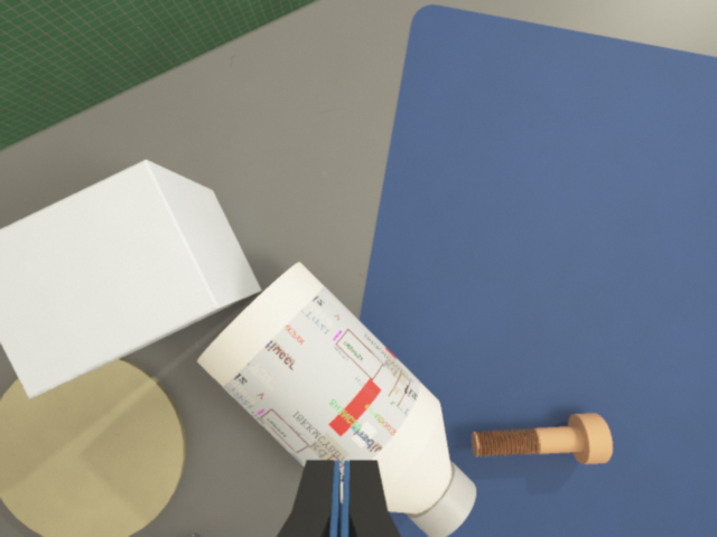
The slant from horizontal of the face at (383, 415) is 26 degrees.
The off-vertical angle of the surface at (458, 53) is 90 degrees.
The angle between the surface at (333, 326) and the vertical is 39 degrees.
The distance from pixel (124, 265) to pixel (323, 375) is 8.0 cm.
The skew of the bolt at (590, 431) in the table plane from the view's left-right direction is 3 degrees.
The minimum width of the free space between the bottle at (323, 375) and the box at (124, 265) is 0.5 cm.
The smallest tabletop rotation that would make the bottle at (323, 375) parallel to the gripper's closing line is 45 degrees.
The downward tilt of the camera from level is 88 degrees.
